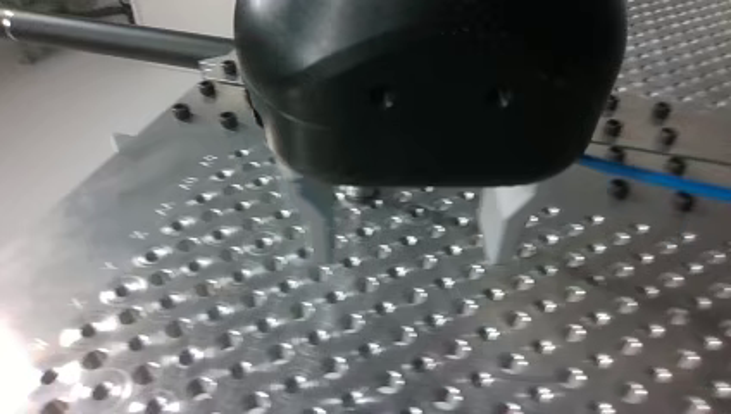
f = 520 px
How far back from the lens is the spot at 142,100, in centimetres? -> 163.5
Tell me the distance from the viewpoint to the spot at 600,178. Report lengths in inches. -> 10.8
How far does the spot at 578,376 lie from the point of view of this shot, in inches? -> 7.4
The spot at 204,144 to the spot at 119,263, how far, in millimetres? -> 89
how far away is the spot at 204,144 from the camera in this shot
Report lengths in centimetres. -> 28.9
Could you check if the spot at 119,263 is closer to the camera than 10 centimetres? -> no
